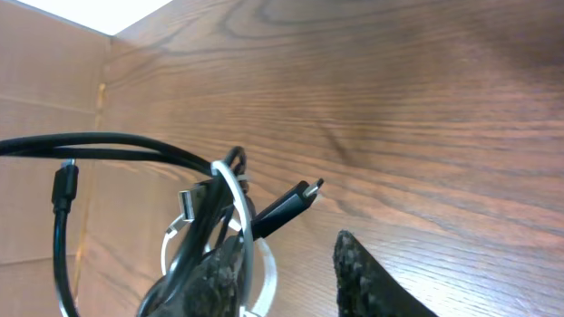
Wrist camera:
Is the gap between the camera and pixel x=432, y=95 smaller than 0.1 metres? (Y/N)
N.
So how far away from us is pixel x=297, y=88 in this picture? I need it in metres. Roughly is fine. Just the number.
0.35
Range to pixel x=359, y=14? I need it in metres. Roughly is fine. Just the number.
0.30
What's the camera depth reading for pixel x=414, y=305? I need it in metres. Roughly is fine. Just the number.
0.06
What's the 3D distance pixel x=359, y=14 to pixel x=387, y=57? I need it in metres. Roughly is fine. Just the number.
0.06
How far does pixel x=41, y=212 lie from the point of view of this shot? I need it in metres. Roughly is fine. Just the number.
0.72
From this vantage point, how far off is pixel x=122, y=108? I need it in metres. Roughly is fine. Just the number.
0.69
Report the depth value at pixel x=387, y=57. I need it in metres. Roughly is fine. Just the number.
0.28
